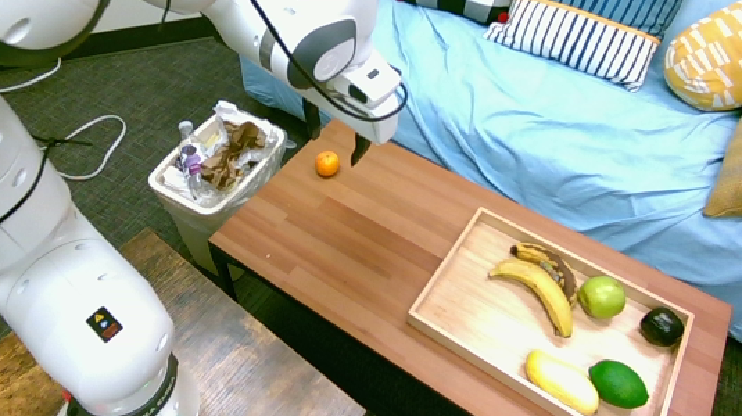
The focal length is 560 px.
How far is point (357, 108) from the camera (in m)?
0.82
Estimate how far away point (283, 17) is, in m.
0.67
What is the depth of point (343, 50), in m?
0.68
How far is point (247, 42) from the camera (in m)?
0.69
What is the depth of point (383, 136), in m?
0.82
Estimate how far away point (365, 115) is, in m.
0.82
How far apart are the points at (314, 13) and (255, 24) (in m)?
0.07
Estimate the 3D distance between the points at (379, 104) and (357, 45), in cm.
11.4
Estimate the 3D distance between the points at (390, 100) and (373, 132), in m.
0.06
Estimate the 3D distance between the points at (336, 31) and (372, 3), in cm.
7.4
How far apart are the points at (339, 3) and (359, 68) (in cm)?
12.3
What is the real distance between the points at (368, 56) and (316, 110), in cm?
17.6
